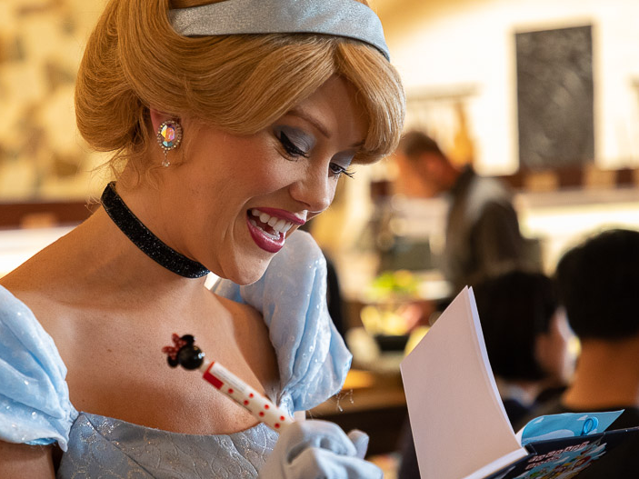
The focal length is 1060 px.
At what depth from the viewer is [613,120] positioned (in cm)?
530

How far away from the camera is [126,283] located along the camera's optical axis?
3.62 ft

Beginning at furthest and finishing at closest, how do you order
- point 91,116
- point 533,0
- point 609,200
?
point 533,0
point 609,200
point 91,116

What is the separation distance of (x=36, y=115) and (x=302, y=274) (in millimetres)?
4207

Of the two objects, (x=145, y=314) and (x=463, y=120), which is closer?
(x=145, y=314)

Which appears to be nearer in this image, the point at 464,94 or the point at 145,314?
the point at 145,314

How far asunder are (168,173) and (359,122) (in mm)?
196

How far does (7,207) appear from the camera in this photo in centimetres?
309

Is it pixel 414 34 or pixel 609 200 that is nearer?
pixel 609 200

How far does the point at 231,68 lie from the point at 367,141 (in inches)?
6.0

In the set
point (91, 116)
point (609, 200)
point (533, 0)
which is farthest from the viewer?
point (533, 0)

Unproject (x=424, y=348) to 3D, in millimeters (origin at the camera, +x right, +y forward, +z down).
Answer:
(97, 986, 101)

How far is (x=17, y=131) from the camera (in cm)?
515

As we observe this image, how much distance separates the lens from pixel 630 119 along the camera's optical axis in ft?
17.2

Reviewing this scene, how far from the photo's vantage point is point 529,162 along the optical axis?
5.50 meters

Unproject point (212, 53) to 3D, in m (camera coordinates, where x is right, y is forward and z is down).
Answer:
(-0.10, 0.98, -0.17)

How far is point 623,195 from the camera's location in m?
4.26

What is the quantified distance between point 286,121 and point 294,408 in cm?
45

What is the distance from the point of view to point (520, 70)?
5.52 meters

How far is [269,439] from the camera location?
1173mm

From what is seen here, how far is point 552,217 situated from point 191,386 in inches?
158

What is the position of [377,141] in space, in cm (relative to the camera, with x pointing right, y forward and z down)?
(6, 103, -10)

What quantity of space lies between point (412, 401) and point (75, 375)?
336mm
